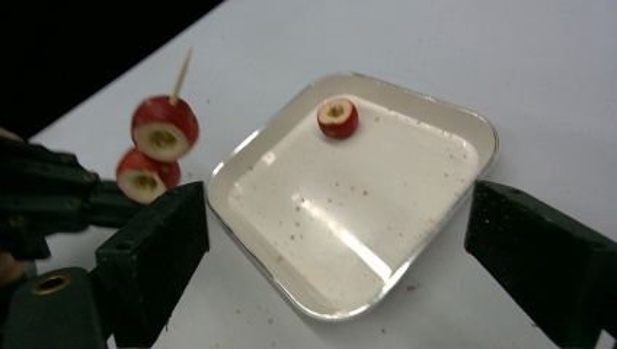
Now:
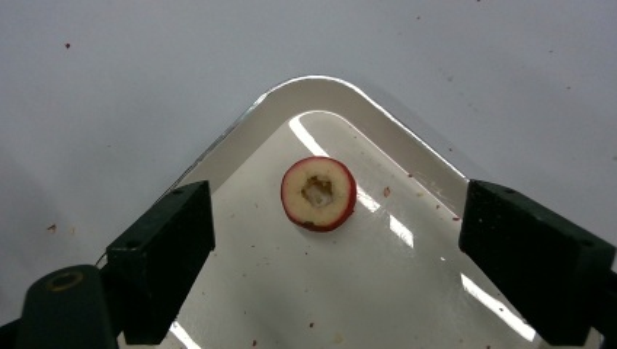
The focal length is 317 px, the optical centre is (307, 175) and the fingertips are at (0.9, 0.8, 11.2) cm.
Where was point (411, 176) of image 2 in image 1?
[390, 111]
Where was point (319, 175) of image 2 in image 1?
[336, 105]
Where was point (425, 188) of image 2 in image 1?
[399, 114]
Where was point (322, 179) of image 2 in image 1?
[338, 107]
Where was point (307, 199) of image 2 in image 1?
[330, 115]
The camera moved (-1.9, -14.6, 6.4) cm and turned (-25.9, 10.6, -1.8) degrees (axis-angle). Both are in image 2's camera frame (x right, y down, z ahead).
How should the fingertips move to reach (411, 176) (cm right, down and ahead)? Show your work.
Same point in image 1: (390, 111)
Lens distortion: small
Corrected for the turn = (390, 111) rotated by (25.9, -10.6, 1.8) degrees = (345, -58)
Disparity in y = -58 − 176 = -234 px
Pixels from centre = -58 − 175 = -233 px
Depth = (focal length × move down − pixels from centre × move ahead) ÷ disparity = (317 × (-14.6) − (-233) × 6.4) ÷ (-234) = (-4628.2 − (-1491.2)) ÷ (-234) = -3137 ÷ (-234) = 13.4 cm
Right of the camera = (x − centre x) × depth ÷ focal length = (411 − 307) × 13.4 ÷ 317 = 4.4 cm
Down from the camera = (y − centre y) × depth ÷ focal length = (176 − 175) × 13.4 ÷ 317 = 0.0 cm
Offset = (right, down, depth) − fingertips = (4.4, 0.0, 13.4) − (0.9, 0.8, 11.2) = (3.5, -0.8, 2.2) cm
If I closed now, would that point be between the fingertips? no
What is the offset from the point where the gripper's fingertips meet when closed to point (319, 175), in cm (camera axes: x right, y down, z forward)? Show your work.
Same point in image 1: (336, 105)
Lens distortion: small
Corrected for the turn = (336, 105) rotated by (25.9, -10.6, 1.8) degrees = (281, -76)
Disparity in y = -76 − 175 = -251 px
Pixels from centre = -76 − 175 = -251 px
Depth = (focal length × move down − pixels from centre × move ahead) ÷ disparity = (317 × (-14.6) − (-251) × 6.4) ÷ (-251) = (-4628.2 − (-1606.4)) ÷ (-251) = -3021.8 ÷ (-251) = 12.0 cm
Right of the camera = (x − centre x) × depth ÷ focal length = (319 − 307) × 12.0 ÷ 317 = 0.5 cm
Down from the camera = (y − centre y) × depth ÷ focal length = (175 − 175) × 12.0 ÷ 317 = 0.0 cm
Offset = (right, down, depth) − fingertips = (0.5, 0.0, 12.0) − (0.9, 0.8, 11.2) = (-0.4, -0.8, 0.8) cm
If I closed now, would that point be between the fingertips? maybe
